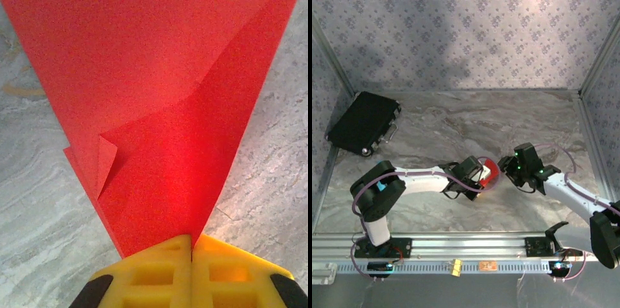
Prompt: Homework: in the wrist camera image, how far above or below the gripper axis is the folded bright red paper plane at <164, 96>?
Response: up: 2.0 inches

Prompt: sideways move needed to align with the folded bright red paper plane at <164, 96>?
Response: left: 0.4 inches

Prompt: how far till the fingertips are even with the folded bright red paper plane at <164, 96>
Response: 1.0 inches

